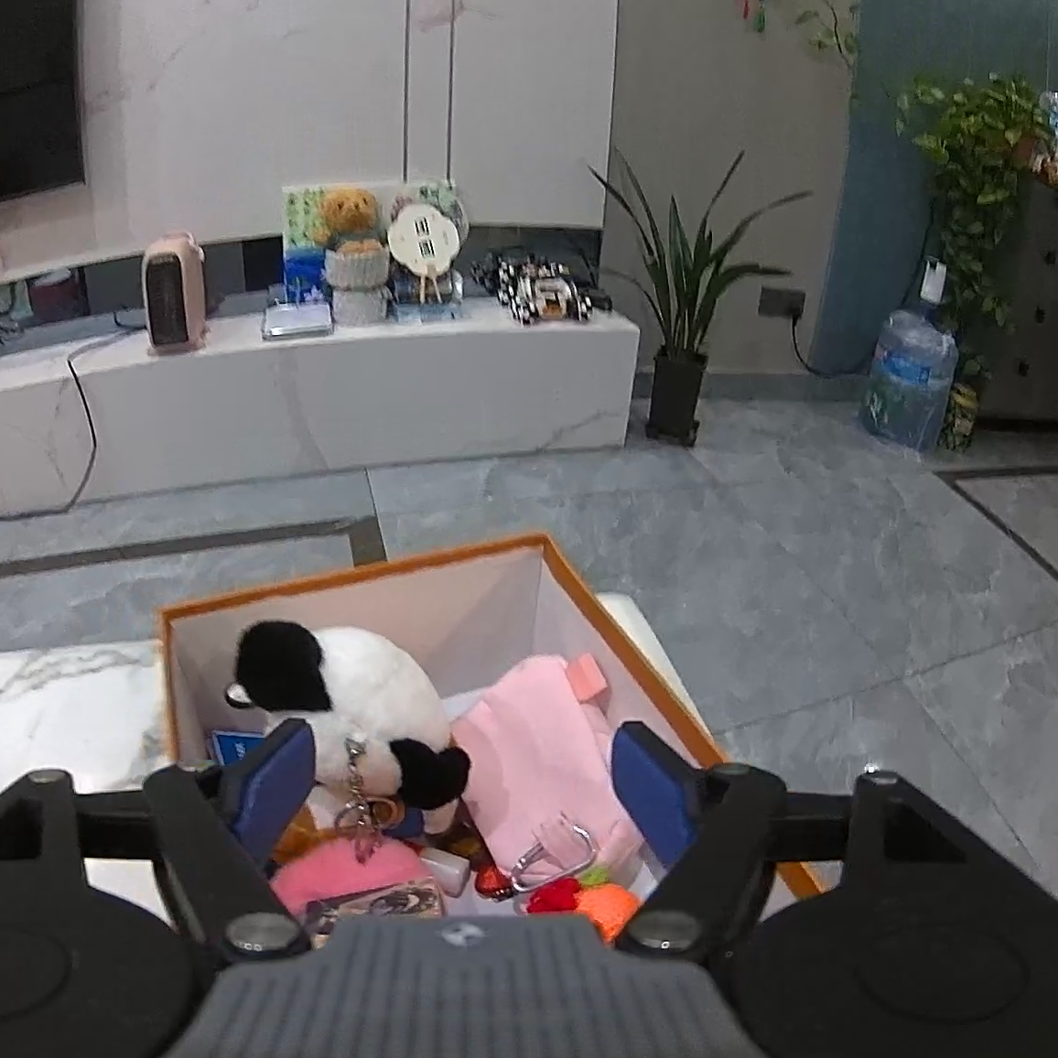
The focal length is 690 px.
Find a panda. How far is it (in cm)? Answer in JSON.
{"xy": [338, 679], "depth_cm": 27.0}
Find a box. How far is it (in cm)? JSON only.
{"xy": [475, 609], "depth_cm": 39.1}
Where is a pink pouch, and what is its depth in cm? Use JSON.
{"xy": [535, 745], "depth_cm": 33.1}
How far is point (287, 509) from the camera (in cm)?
135.9
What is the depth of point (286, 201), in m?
1.333
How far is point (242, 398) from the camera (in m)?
1.326
